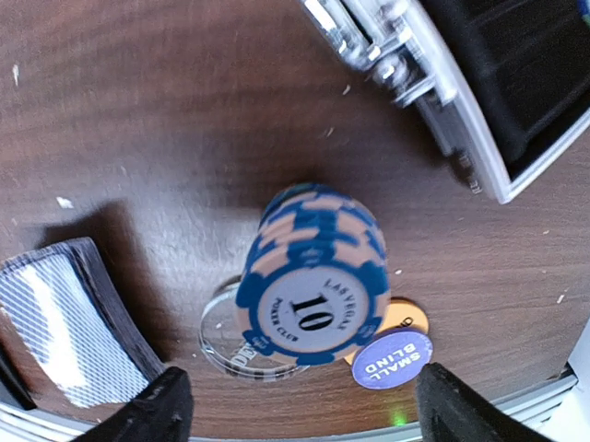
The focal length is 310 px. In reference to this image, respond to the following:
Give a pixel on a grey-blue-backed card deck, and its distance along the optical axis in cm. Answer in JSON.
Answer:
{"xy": [55, 322], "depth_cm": 10.4}

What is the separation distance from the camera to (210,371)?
157 millimetres

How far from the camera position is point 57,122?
10.4 centimetres

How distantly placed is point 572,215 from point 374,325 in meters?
0.165

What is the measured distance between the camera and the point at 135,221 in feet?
0.405

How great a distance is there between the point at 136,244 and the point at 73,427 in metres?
0.217

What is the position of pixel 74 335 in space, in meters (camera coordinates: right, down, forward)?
(-0.099, 0.051, 0.106)

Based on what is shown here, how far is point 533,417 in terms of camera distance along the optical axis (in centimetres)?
23.5

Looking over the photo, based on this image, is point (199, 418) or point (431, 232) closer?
point (431, 232)

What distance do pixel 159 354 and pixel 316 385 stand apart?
9.2cm

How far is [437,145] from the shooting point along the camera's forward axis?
122 millimetres

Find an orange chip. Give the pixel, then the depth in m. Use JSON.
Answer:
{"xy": [412, 318], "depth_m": 0.150}

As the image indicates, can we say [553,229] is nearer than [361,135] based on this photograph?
No

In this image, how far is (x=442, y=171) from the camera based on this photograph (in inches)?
4.99

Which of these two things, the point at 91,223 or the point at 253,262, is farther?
the point at 91,223

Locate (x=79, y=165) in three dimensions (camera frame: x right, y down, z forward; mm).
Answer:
(-95, -23, 112)

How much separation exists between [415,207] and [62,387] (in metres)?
0.199

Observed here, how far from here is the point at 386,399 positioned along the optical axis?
0.179 meters

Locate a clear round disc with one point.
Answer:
[227,343]

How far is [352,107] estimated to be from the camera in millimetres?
114
